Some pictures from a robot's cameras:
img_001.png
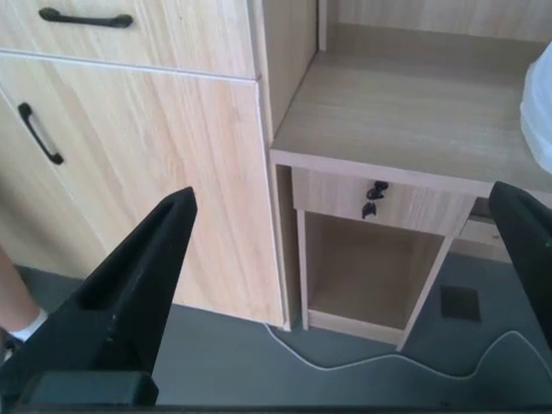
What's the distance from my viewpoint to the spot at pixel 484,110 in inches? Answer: ~24.0 inches.
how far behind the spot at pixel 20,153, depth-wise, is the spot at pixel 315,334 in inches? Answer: ~12.5 inches.
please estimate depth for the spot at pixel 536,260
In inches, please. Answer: ~3.8 inches.
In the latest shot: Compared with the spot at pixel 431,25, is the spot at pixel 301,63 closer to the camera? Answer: Yes.
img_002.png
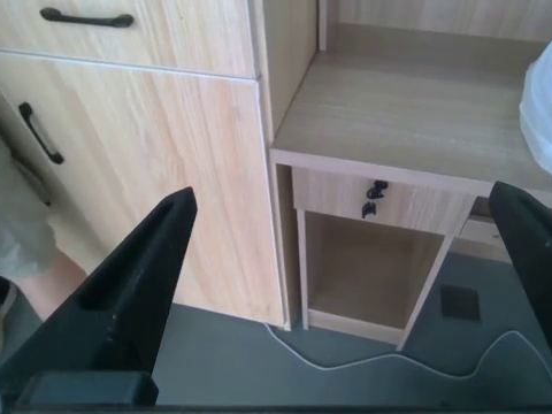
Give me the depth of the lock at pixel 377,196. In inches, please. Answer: ~22.7 inches.
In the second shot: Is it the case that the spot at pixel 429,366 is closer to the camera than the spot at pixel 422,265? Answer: No.
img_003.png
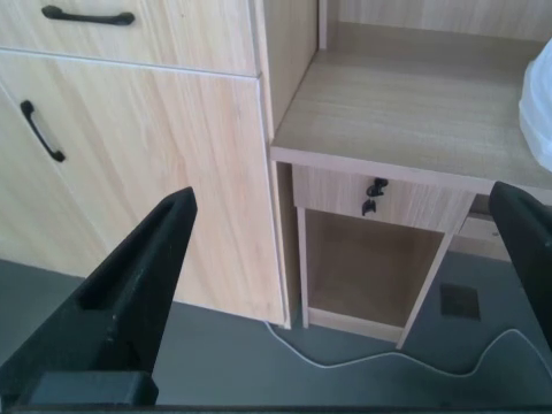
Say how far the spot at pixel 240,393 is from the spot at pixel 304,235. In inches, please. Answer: ~20.5 inches.
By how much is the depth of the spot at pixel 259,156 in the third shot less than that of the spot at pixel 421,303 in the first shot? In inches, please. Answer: 8.3 inches.
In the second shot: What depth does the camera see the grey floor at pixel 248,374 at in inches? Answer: ~40.4 inches.
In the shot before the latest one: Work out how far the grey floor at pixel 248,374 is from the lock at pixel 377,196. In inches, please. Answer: ~27.3 inches.
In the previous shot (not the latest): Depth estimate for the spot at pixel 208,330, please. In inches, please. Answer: ~43.9 inches.
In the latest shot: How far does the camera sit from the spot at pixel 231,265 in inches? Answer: ~34.0 inches.
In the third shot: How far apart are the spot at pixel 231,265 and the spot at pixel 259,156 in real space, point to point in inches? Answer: ~13.5 inches.
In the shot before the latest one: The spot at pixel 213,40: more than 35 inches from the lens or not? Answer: No.
